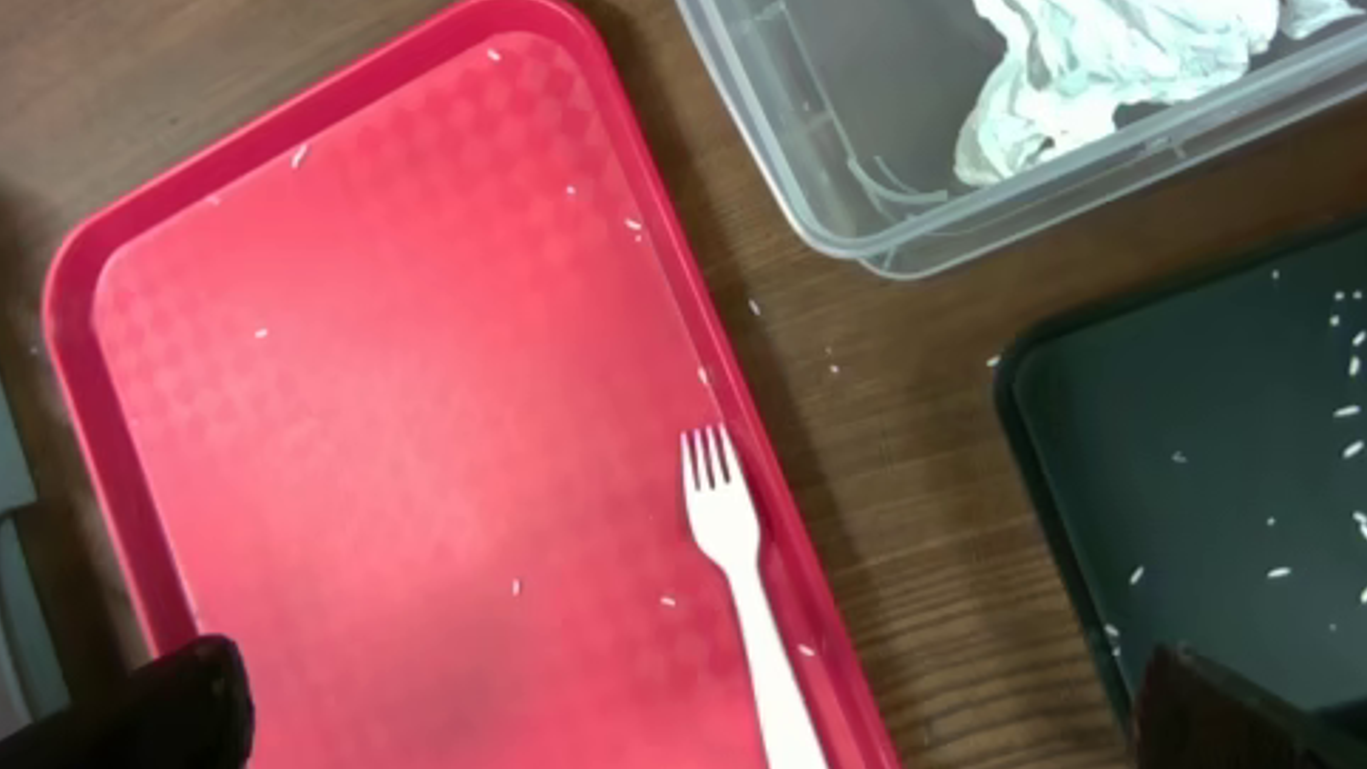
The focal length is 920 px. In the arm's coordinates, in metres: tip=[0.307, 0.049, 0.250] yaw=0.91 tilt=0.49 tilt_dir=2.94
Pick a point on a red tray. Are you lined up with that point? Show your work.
Red tray: at (392, 350)
Going straight down, the gripper lands at: (852, 446)
Error right in the image ≈ -0.194 m
Error up in the image ≈ 0.036 m
Image right, in the arm's axes = (cos(yaw), sin(yaw)) = (cos(0.91), sin(0.91)) = (0.614, 0.790)
Image up, in the arm's axes = (-sin(yaw), cos(yaw)) = (-0.790, 0.614)
Move = error right × image right + error up × image up = -0.194 × (0.614, 0.790) + 0.036 × (-0.790, 0.614) = (-0.148, -0.131) m
Target = tip + move = (0.307, 0.049) + (-0.148, -0.131) = (0.159, -0.082) m
Length of the move = √((-0.148)² + (-0.131)²) = 0.198 m
Lined up (within 0.02 m)? 0.198 ≥ 0.02, so no
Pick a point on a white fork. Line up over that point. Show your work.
White fork: at (718, 506)
Going straight down, the gripper lands at: (852, 446)
Error right in the image ≈ -0.049 m
Error up in the image ≈ -0.023 m
Image right, in the arm's axes = (cos(yaw), sin(yaw)) = (cos(0.91), sin(0.91)) = (0.614, 0.790)
Image up, in the arm's axes = (-sin(yaw), cos(yaw)) = (-0.790, 0.614)
Move = error right × image right + error up × image up = -0.049 × (0.614, 0.790) + (-0.023) × (-0.790, 0.614) = (-0.012, -0.053) m
Target = tip + move = (0.307, 0.049) + (-0.012, -0.053) = (0.295, -0.004) m
Length of the move = √((-0.012)² + (-0.053)²) = 0.054 m
Lined up before the move (within 0.02 m)? 0.054 ≥ 0.02, so no
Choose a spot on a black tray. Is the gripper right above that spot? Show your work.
Black tray: at (1172, 390)
Going straight down, the gripper lands at: (852, 446)
Error right in the image ≈ 0.111 m
Error up in the image ≈ 0.023 m
Image right, in the arm's axes = (cos(yaw), sin(yaw)) = (cos(0.91), sin(0.91)) = (0.614, 0.790)
Image up, in the arm's axes = (-sin(yaw), cos(yaw)) = (-0.790, 0.614)
Move = error right × image right + error up × image up = 0.111 × (0.614, 0.790) + 0.023 × (-0.790, 0.614) = (0.050, 0.102) m
Target = tip + move = (0.307, 0.049) + (0.050, 0.102) = (0.357, 0.151) m
Length of the move = √(0.050² + 0.102²) = 0.114 m
Lined up (within 0.02 m)? 0.114 ≥ 0.02, so no
